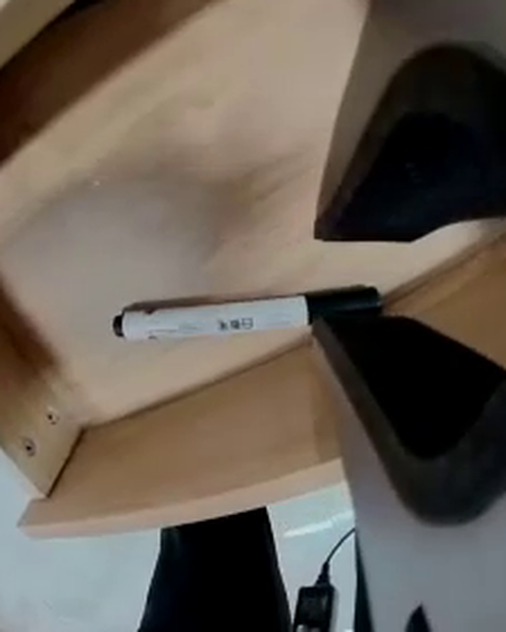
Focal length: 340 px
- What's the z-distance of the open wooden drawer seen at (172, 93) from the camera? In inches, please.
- approximately 5.8 inches
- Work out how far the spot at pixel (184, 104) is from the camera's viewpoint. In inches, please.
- approximately 5.9 inches
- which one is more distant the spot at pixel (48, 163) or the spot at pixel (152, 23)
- the spot at pixel (48, 163)
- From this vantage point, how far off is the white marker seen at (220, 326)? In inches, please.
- approximately 7.5 inches
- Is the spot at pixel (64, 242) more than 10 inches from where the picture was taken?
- no
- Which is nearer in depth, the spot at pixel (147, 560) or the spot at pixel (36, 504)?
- the spot at pixel (36, 504)
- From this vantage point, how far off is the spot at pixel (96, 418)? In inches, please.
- approximately 9.0 inches
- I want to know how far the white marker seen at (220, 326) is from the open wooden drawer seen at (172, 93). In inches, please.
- approximately 5.0 inches
